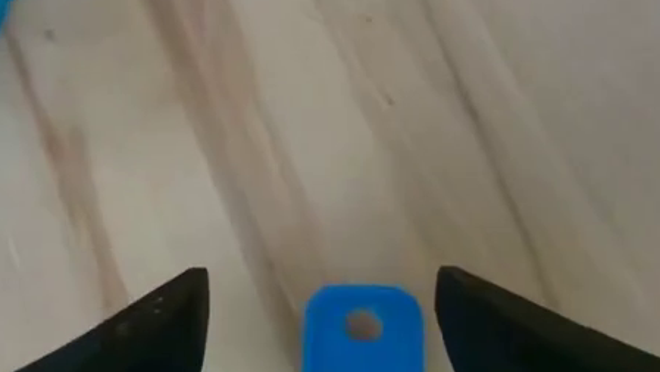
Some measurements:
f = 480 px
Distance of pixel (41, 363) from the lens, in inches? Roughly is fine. ~2 in
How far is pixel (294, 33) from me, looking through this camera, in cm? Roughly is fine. ~14 cm
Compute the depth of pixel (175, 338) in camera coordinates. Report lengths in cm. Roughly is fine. ~8 cm
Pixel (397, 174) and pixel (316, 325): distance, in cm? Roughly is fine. ~5 cm
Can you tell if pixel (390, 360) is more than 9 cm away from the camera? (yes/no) yes
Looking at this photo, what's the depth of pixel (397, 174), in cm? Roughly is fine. ~13 cm
